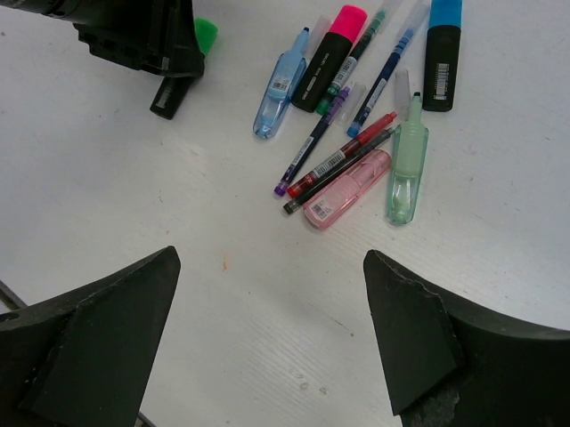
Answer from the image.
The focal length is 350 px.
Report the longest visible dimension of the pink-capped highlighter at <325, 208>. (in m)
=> I'd put the pink-capped highlighter at <325, 208> at 0.086 metres.
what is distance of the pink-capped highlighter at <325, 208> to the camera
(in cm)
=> It's 28.5 centimetres away.
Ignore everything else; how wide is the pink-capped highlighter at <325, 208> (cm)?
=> It's about 2.4 centimetres across.
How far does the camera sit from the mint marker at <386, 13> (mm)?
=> I'd estimate 325 millimetres.
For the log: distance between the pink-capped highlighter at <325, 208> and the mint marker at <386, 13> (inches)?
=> approx 7.8 inches
